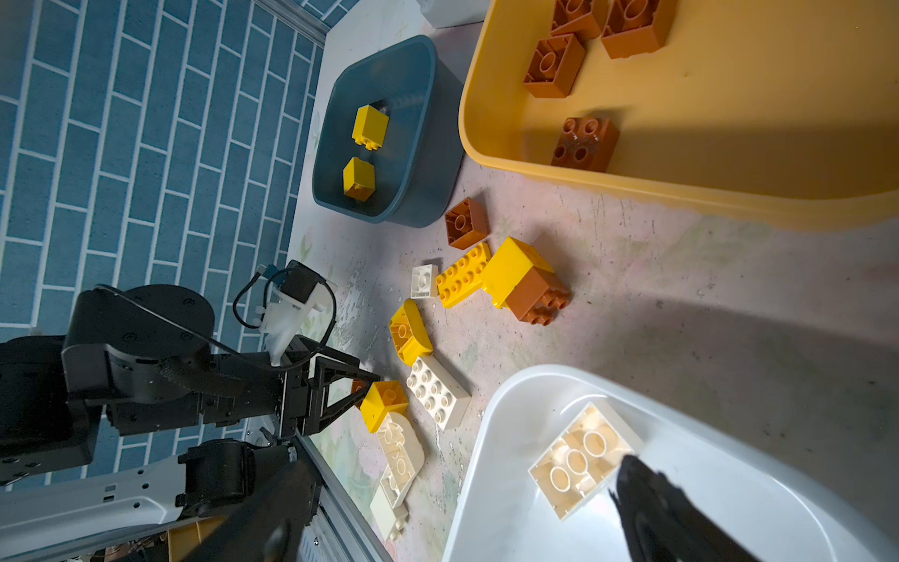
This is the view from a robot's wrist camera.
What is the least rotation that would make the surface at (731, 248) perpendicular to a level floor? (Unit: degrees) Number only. 90
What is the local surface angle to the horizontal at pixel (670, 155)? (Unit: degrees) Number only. 2
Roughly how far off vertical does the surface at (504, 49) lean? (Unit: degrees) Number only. 8
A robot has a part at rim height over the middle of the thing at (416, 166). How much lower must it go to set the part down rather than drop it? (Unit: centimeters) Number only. 6.4
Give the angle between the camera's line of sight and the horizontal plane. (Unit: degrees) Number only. 43
